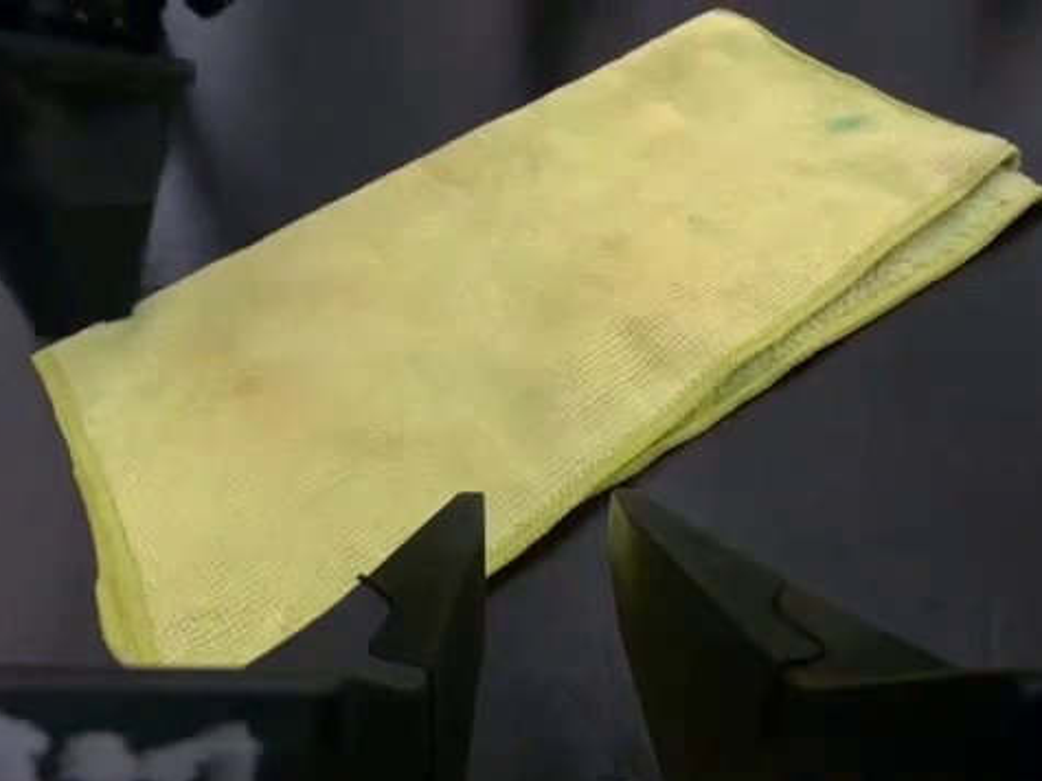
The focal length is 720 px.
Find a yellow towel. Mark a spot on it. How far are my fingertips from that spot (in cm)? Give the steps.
Where the fingertips would meet: pixel (546, 519), depth ~ 10.9 cm
Yellow towel: pixel (496, 327), depth ~ 22.3 cm
Ahead = object depth - fingertip depth = 22.3 - 10.9 = 11.4 cm
Right of the fingertips ~ -0.4 cm
Down from the fingertips ~ -4.0 cm
Distance = sqrt(ahead**2 + right**2 + down**2) = sqrt(11.4**2 + (-0.4)**2 + (-4.0)**2) = 12.1 cm
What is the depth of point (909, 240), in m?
0.217
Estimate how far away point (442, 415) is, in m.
0.207
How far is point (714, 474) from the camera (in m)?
0.180
